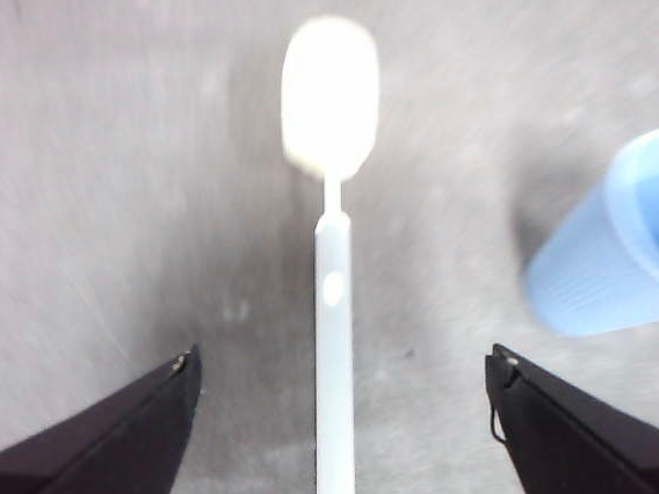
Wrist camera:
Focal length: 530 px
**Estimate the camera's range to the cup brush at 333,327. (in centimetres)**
Looks like 29.0 cm.

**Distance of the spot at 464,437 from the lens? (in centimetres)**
Around 27.6 cm.

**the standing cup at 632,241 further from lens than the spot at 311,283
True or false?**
false

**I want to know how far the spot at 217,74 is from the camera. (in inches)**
That's 13.7 in.

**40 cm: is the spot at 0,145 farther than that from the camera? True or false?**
false

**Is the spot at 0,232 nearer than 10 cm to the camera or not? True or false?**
false

